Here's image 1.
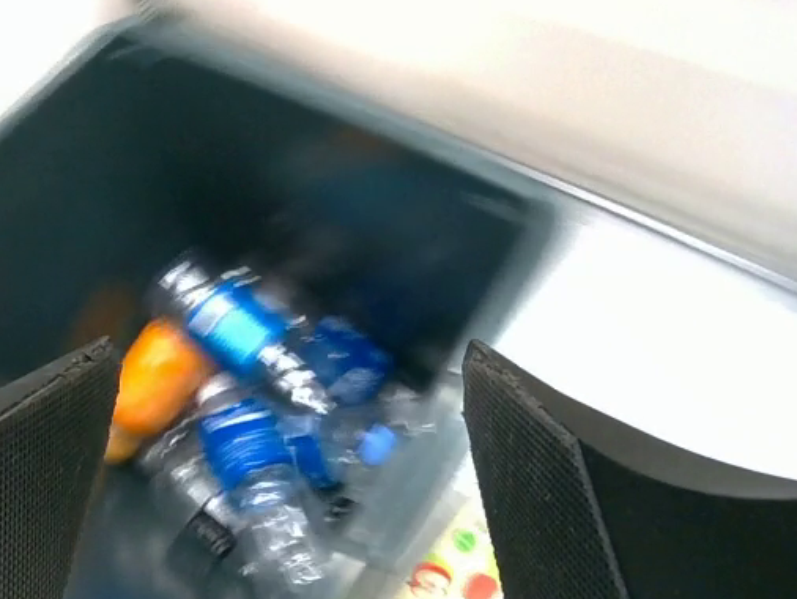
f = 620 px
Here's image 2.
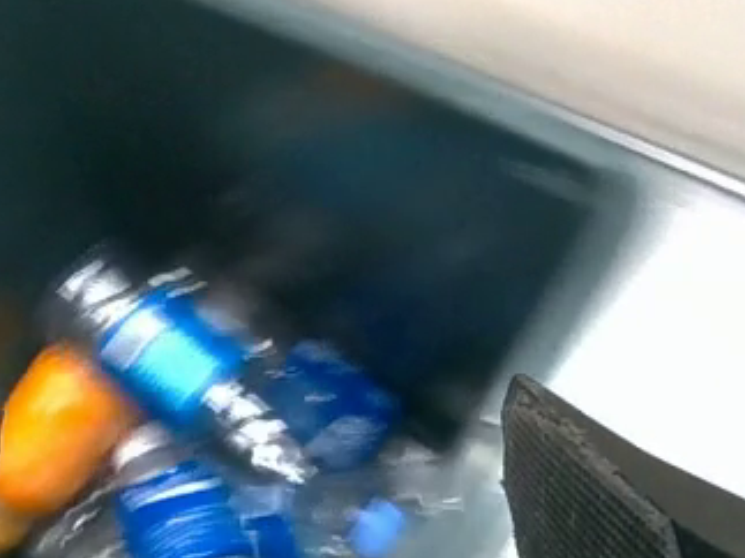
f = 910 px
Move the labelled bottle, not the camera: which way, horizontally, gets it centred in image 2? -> right
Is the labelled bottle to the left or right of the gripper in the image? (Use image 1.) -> left
